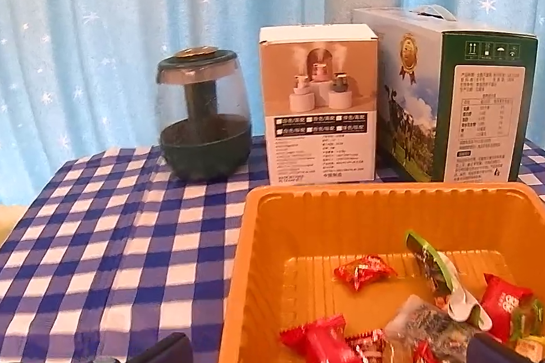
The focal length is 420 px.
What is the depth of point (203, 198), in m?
0.50
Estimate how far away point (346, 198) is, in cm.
37.3
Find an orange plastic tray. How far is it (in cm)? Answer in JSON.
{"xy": [296, 233], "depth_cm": 38.5}
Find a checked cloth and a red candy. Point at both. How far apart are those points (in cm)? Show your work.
Checked cloth: pixel (121, 256), depth ≈ 40.1 cm
Red candy: pixel (368, 268), depth ≈ 36.1 cm
Difference in the image plane ≈ 25.2 cm
Depth difference = 40.1 − 36.1 = 4.0 cm
Distance = √(difference in the image plane² + depth difference²) = √(25.2² + 4.0²) = 25.5 cm
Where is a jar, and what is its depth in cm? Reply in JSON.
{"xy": [202, 101], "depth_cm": 49.2}
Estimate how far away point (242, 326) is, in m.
0.25
